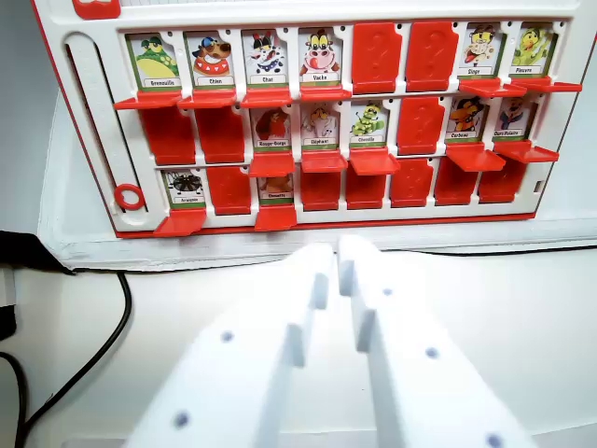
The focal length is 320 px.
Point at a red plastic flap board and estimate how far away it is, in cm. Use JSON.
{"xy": [376, 42], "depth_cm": 18.7}
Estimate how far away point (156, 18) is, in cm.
17.6
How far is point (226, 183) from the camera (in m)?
0.23
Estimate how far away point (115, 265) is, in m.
0.25
